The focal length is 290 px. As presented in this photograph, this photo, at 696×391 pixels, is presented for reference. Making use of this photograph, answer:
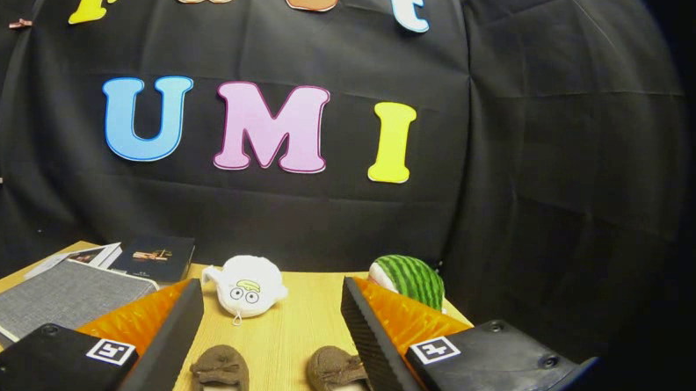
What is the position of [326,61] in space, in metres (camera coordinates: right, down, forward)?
(-0.052, -0.507, 0.866)

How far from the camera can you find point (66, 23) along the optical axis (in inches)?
19.60

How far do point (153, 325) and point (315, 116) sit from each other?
2.910 feet

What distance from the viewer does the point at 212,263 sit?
0.91 meters

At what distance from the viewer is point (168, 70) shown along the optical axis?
0.72 m

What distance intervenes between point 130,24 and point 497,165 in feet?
4.83

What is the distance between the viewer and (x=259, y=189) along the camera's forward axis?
900 mm

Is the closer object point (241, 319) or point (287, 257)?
point (241, 319)

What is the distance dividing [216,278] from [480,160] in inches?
39.58

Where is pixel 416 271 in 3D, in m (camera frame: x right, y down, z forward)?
(0.156, 0.189, 0.602)

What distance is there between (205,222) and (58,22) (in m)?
1.18

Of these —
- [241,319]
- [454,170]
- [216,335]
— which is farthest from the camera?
[454,170]

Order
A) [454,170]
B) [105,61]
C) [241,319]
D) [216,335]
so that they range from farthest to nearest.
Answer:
1. [454,170]
2. [105,61]
3. [241,319]
4. [216,335]

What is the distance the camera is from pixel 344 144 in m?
0.95

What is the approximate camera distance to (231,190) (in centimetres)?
87.4

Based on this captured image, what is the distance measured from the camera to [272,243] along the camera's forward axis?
0.95m

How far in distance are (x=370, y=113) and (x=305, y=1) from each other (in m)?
0.53

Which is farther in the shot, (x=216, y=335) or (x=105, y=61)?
(x=105, y=61)

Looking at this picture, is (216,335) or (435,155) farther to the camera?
(435,155)

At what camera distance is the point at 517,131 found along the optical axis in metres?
0.89

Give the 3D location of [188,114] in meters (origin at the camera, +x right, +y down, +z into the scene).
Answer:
(-0.498, -0.291, 0.777)

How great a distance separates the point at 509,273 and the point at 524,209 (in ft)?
0.84

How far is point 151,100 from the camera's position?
72.7 centimetres
